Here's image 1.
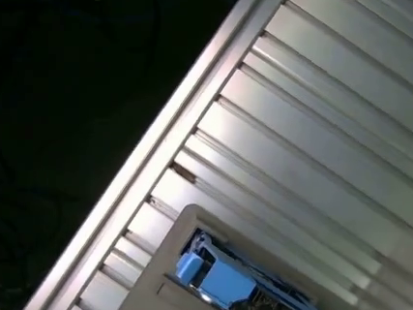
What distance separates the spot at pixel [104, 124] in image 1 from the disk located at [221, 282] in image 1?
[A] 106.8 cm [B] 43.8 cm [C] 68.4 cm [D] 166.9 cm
A

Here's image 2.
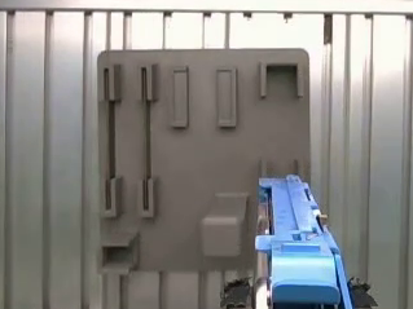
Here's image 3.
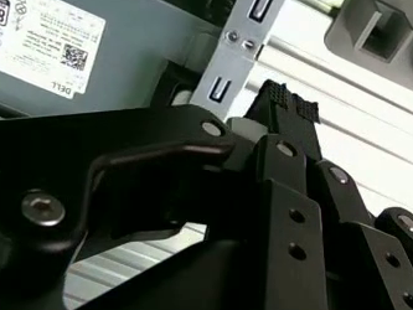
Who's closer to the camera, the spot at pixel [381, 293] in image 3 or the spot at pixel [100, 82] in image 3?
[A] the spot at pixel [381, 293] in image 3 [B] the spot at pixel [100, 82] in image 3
A

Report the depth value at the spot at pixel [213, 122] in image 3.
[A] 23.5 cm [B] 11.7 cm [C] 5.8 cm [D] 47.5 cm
B

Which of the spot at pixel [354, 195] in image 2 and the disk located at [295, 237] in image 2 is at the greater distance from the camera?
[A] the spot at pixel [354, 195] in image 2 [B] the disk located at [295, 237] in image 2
A

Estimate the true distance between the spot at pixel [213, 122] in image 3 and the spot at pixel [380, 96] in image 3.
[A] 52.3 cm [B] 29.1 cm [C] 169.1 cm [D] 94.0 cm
B

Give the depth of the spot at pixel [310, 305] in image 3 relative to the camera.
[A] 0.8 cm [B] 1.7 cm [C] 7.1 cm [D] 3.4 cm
C

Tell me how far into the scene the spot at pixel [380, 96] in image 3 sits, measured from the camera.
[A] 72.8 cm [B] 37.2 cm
B

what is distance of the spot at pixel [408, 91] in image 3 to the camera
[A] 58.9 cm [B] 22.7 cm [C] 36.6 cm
C

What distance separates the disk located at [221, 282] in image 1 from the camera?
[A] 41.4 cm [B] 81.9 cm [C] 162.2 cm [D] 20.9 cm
D

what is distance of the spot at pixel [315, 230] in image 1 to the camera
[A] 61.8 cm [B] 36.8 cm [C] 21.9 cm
B

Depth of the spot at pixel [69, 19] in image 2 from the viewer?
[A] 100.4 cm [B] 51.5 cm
B

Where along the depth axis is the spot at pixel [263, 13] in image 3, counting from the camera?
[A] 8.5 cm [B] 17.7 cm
B

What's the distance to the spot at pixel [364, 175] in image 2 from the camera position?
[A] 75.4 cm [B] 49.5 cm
B

